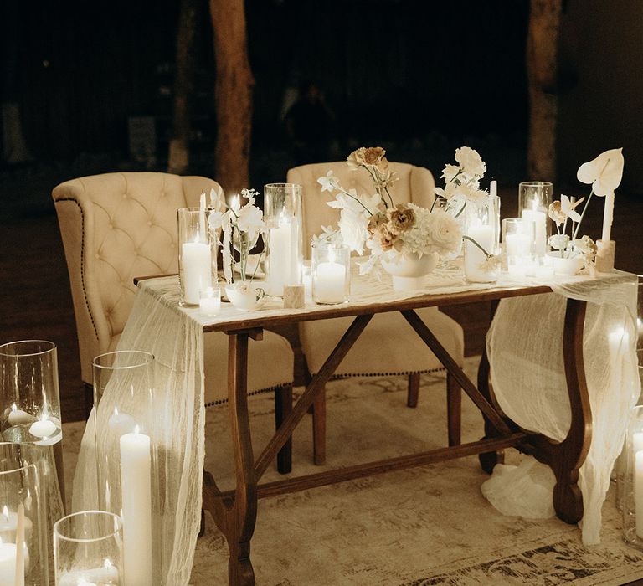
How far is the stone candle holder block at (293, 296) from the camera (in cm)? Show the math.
Edges: (293, 285), (293, 308)
True size ≈ 5.9 cm
Size in pixels = 308 - 285 = 23 px
Focal length ≈ 960 px
Depth = focal length * true size / size in pixels = 960 * 5.9 / 23 = 246.3 cm
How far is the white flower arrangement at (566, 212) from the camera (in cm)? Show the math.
Edges: (604, 151), (591, 273)
True size ≈ 34.7 cm
Size in pixels = sqrt((604 - 591)^2 + (273 - 151)^2) = 123 px
Depth = focal length * true size / size in pixels = 960 * 34.7 / 123 = 270.8 cm
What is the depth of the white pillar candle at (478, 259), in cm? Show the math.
Edges: (477, 221), (481, 283)
True size ≈ 16.8 cm
Size in pixels = sqrt((481 - 477)^2 + (283 - 221)^2) = 62 px
Depth = focal length * true size / size in pixels = 960 * 16.8 / 62 = 260.1 cm
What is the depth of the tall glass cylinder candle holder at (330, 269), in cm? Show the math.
Edges: (330, 243), (330, 305)
True size ≈ 15.6 cm
Size in pixels = 305 - 243 = 62 px
Depth = focal length * true size / size in pixels = 960 * 15.6 / 62 = 241.5 cm
